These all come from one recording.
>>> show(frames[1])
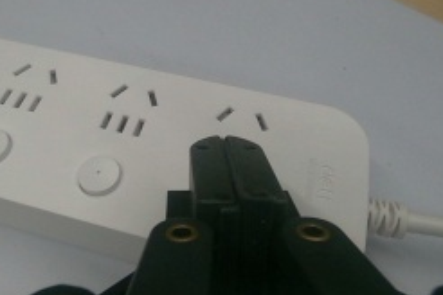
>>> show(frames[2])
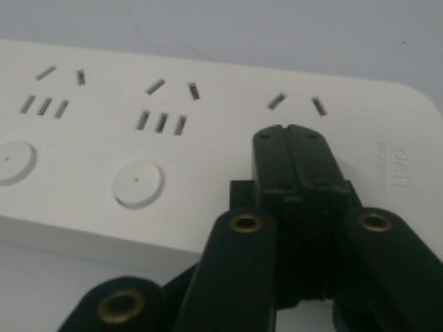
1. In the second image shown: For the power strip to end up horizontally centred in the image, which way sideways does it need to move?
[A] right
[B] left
A
